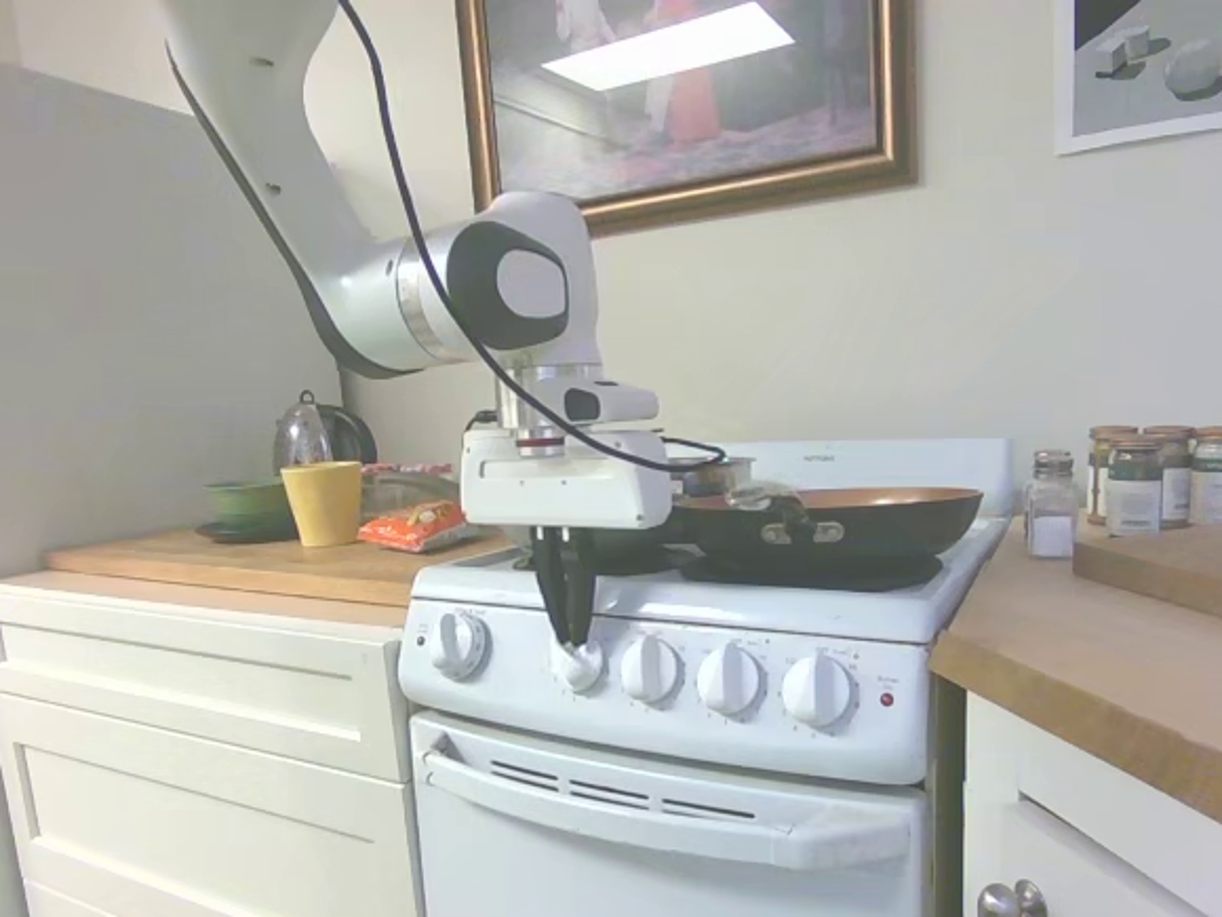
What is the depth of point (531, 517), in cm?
67.4
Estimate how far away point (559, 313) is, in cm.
58.7
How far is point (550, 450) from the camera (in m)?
0.643
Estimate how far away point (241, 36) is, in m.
0.437
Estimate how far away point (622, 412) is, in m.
0.605
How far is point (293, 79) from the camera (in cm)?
50.1
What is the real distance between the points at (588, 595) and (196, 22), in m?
0.447
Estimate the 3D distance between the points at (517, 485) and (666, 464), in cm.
13.2
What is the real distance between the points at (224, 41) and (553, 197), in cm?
23.4
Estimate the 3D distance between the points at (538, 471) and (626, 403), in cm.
10.5
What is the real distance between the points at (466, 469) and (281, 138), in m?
0.280
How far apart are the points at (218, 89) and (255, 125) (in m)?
0.032
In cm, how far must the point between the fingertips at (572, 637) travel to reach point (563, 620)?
2.1
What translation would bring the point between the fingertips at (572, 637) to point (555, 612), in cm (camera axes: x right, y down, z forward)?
-1.3, -2.2, -0.8
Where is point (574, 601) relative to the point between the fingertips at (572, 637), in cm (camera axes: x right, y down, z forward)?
0.4, -3.2, -2.0
